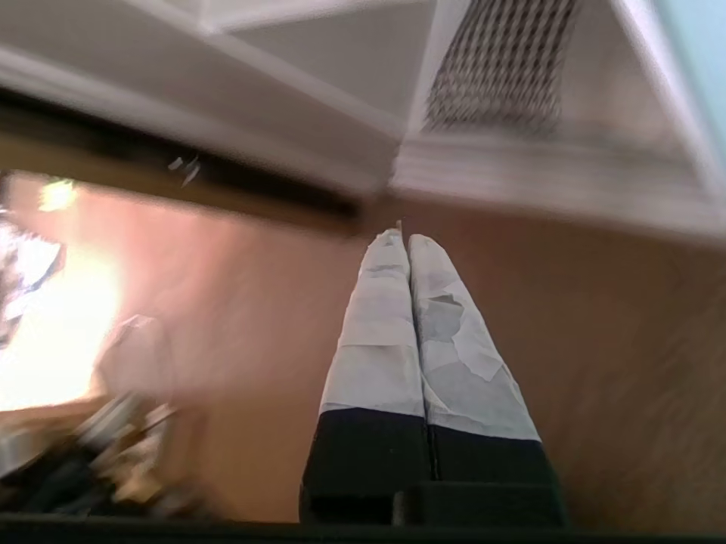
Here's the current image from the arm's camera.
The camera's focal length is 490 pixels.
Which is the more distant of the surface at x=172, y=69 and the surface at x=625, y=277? The surface at x=625, y=277
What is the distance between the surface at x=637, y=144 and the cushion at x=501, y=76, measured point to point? 21.8 centimetres
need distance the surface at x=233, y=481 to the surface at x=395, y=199 93.3 centimetres
